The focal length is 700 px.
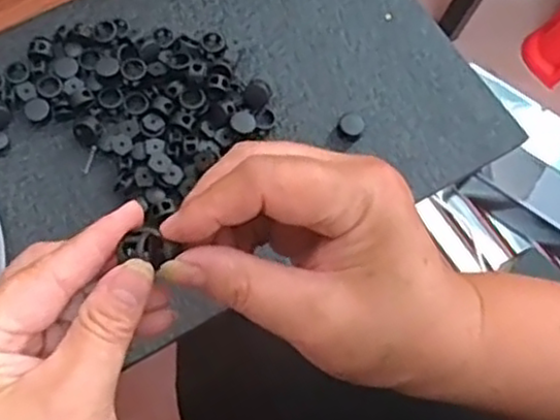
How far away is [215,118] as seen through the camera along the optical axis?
0.46m

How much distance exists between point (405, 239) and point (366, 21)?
30.1cm

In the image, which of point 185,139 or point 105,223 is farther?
point 185,139

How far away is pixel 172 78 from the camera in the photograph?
0.46m

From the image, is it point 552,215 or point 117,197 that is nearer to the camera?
point 117,197

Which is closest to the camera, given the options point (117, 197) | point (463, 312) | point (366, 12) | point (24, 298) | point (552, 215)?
point (24, 298)

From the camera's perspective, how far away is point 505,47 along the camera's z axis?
4.432ft

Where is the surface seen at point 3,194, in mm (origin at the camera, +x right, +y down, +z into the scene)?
(-179, -10, 440)

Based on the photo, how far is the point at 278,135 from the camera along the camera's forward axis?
0.47m

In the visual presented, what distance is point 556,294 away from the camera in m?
0.30

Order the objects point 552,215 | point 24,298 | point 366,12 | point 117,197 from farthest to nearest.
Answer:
point 552,215, point 366,12, point 117,197, point 24,298

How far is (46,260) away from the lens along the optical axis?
0.805 feet

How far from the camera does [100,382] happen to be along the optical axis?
236 mm

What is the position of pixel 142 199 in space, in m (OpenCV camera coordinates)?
(-0.087, -0.007, 0.441)

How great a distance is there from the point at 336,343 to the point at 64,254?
0.10 meters

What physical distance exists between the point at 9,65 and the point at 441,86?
299 millimetres

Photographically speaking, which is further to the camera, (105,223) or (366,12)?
(366,12)

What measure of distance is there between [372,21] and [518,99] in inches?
11.86

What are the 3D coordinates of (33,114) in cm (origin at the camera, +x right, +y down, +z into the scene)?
(-16.4, -6.4, 45.2)

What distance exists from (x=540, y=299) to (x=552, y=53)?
36.66 inches

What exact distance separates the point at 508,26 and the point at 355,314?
3.988 ft

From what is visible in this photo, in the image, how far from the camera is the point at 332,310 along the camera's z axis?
0.807 feet

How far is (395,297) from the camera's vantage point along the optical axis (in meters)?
0.25
